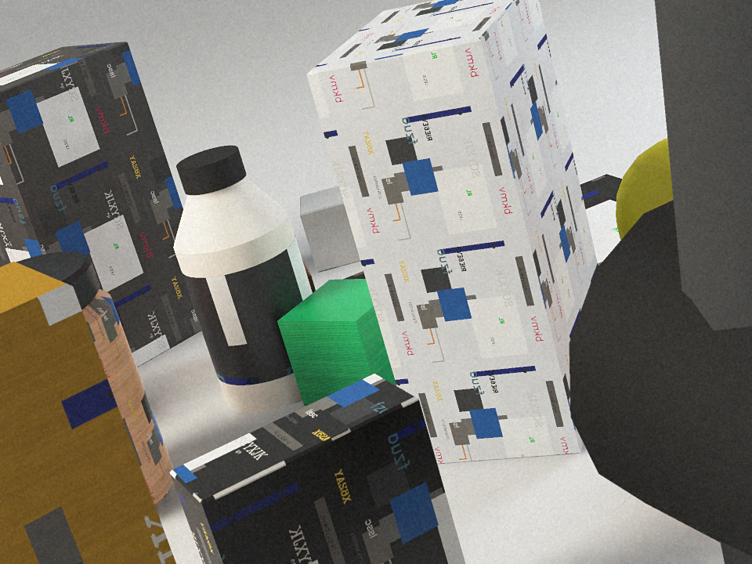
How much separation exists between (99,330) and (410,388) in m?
0.128

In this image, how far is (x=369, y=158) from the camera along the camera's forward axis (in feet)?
1.637

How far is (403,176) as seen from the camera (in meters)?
0.498

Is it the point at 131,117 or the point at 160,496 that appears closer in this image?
the point at 160,496

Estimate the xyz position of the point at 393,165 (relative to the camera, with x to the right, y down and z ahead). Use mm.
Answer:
(7, -43, 497)

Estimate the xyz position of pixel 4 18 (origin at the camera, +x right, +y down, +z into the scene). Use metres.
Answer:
(-0.762, -0.541, 2.759)

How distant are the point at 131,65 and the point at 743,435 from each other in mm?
522

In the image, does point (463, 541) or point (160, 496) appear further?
point (160, 496)

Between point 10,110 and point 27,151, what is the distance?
0.073 feet

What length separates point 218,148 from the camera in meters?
0.633

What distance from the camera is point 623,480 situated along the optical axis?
30.6 cm

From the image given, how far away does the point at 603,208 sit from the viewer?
0.743 metres

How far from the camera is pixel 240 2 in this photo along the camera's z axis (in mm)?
2017

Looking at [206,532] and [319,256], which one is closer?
[206,532]

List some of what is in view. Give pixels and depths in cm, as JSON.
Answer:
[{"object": "block", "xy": [328, 229], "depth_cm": 79.3}, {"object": "bottle", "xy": [240, 278], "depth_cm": 61.5}]

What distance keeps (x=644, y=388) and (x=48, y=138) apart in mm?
473

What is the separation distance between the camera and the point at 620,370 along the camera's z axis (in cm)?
28.9

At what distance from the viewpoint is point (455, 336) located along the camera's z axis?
0.520 metres
